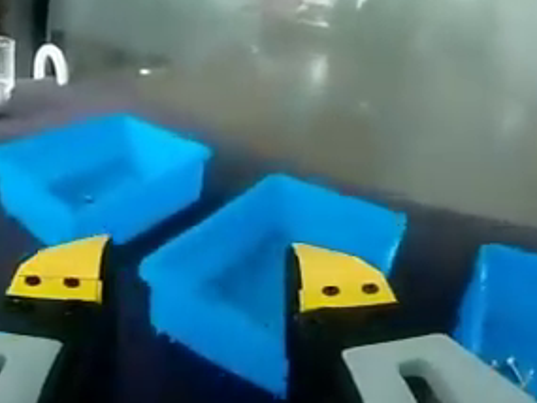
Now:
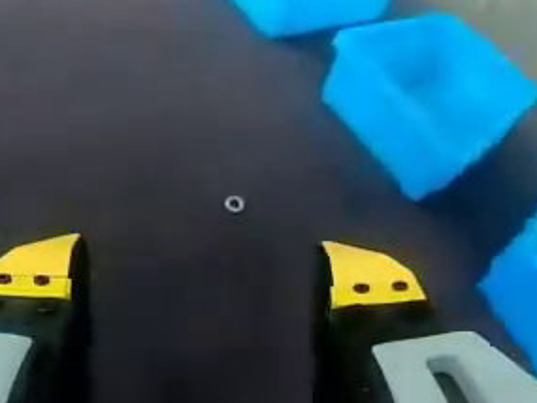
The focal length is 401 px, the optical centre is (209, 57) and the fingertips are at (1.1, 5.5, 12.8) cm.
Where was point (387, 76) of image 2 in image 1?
[223, 295]
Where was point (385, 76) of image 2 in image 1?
[221, 296]
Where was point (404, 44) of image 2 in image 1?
[232, 236]
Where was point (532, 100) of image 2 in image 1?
[403, 226]
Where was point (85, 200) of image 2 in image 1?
out of view
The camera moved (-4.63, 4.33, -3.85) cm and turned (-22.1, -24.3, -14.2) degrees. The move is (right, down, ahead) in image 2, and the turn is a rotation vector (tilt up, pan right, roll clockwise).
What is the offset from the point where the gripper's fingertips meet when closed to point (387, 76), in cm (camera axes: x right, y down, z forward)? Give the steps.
Same point in image 1: (223, 295)
Lens distortion: too large to triangulate
Depth: about 22.4 cm
Right of the camera: about 10.6 cm
Down from the camera: about 1.2 cm
From the fingertips = (right, down, depth) - fingertips = (10.6, 1.2, 22.4) - (1.1, 5.5, 12.8) = (9.5, -4.3, 9.6) cm
Would closing now pinch that exact spot? no
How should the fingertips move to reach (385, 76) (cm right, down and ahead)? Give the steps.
Same point in image 1: (221, 296)
Lens distortion: too large to triangulate
Depth: about 22.4 cm
Right of the camera: about 10.5 cm
Down from the camera: about 1.2 cm
From the fingertips = (right, down, depth) - fingertips = (10.5, 1.2, 22.4) - (1.1, 5.5, 12.8) = (9.4, -4.3, 9.6) cm
Would closing now pinch that exact spot? no
